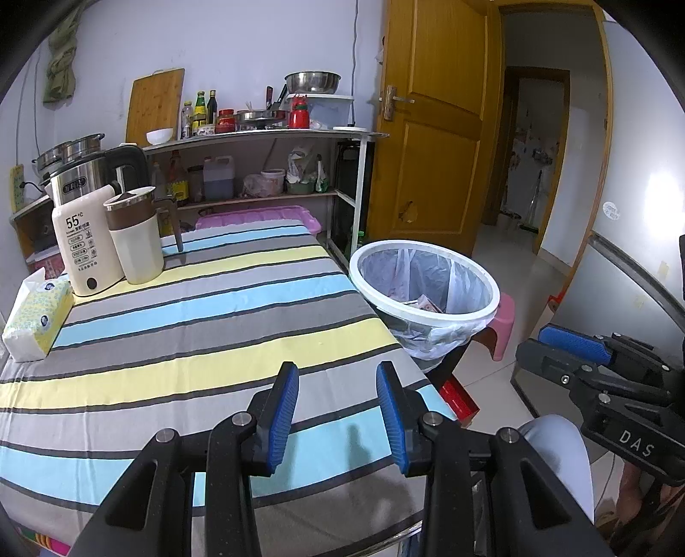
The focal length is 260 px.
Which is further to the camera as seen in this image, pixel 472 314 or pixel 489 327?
pixel 489 327

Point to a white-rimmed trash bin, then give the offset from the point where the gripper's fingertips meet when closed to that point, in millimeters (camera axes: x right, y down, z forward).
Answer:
(492, 295), offset (230, -40, 216)

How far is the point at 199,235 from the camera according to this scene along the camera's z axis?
470 mm

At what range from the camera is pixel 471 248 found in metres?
1.636

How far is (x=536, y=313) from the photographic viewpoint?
1239 mm

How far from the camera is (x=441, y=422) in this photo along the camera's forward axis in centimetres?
7.3

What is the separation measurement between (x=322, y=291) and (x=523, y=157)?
3.537 m

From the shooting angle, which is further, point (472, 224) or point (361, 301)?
point (472, 224)

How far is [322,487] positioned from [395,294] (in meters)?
0.413

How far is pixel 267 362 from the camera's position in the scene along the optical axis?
0.773 feet

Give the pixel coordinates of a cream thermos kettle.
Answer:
(85, 248)

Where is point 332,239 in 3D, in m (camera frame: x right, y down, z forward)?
(-0.040, -0.361, 1.558)

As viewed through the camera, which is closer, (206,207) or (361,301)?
(361,301)

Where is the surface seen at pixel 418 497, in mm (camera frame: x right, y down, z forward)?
(55, 136, 138)

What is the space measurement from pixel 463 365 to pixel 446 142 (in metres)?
1.115

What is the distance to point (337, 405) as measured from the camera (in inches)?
7.99

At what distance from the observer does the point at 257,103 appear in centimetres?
103.6

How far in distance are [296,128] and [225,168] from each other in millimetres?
419

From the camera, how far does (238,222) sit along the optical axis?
1060mm

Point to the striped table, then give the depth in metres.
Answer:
(205, 309), 0.291 metres

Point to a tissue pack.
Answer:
(36, 318)

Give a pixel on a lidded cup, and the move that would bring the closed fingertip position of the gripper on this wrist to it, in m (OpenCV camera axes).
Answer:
(135, 240), offset (-0.292, -0.120, 0.156)
